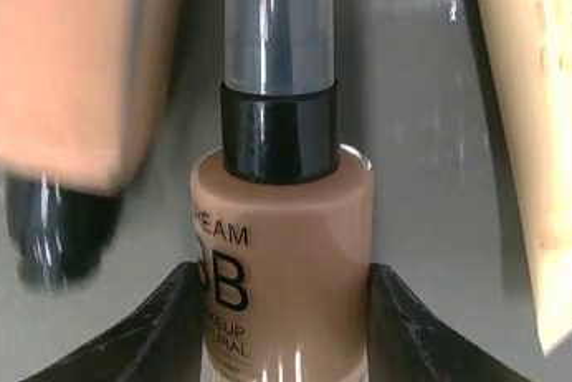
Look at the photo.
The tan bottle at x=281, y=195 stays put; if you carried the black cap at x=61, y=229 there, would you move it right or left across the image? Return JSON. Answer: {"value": "right"}
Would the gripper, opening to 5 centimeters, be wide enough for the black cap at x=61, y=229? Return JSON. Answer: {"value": true}
